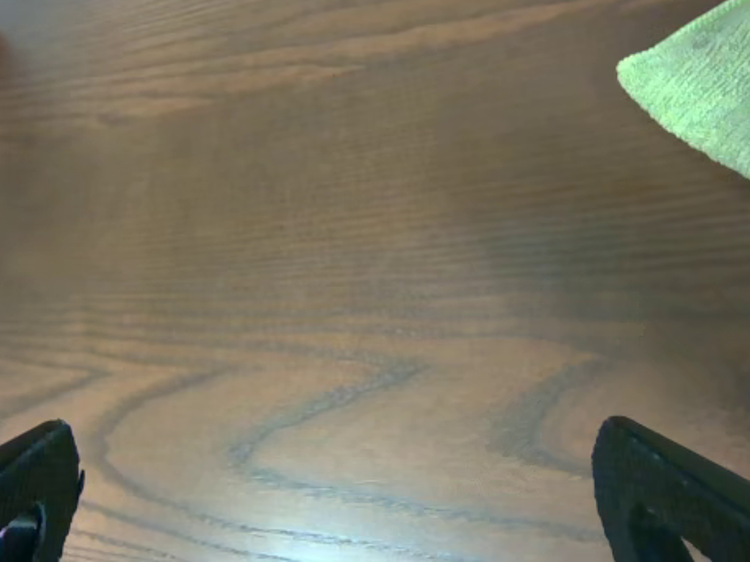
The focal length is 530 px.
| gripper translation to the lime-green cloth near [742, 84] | Right: 17.4 cm, up: 4.8 cm, forward: 16.3 cm. |
